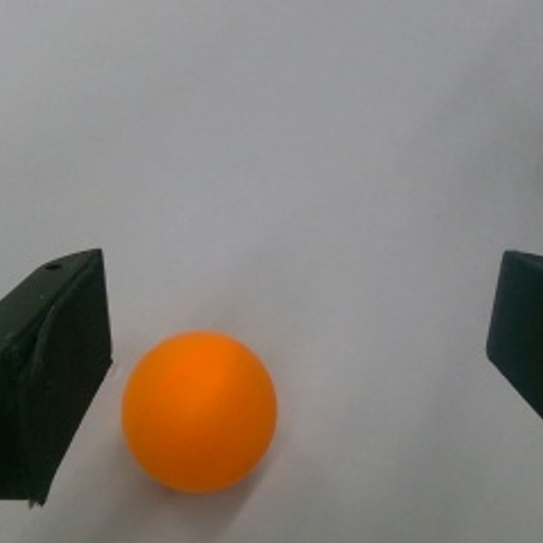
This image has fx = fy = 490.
the orange ball grasp width (centimeters) = 4
